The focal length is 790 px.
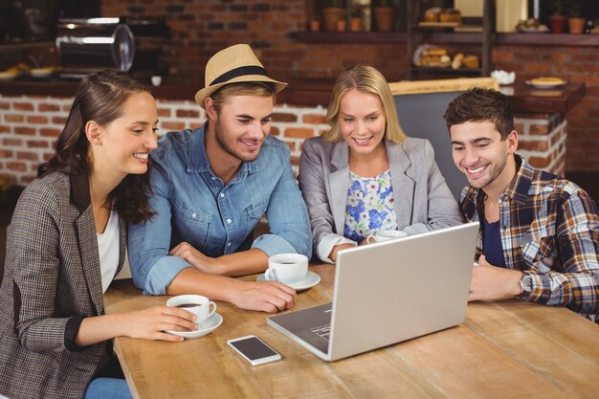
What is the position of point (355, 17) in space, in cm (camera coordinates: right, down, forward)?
(48, -155, 678)

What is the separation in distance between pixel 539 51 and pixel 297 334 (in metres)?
5.16

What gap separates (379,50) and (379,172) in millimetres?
4348

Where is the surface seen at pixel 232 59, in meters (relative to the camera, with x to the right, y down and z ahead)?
(-0.19, -0.40, 2.26)

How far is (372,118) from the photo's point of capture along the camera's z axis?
2486 mm

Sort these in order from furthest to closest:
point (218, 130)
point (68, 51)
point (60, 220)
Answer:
point (68, 51), point (218, 130), point (60, 220)

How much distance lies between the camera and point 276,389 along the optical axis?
1.45 meters

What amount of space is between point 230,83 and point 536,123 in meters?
2.08

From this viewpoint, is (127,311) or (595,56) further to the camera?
(595,56)

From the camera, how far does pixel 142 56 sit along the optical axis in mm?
4805

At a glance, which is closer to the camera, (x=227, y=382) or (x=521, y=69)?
(x=227, y=382)

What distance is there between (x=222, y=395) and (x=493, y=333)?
0.62 meters

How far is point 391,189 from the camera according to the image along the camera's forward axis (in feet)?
8.37

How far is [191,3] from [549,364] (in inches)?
234

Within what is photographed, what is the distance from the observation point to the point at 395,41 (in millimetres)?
6574

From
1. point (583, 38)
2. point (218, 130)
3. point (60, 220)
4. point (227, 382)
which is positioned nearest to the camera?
point (227, 382)

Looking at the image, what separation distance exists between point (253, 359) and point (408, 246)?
38cm

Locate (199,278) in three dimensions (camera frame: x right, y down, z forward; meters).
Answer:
(-0.25, 0.19, 1.95)

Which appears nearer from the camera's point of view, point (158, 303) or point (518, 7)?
point (158, 303)

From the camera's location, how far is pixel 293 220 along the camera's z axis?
7.61 ft

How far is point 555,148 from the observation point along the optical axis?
4.04m

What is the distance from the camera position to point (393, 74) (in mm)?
6734

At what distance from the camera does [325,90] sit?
418cm
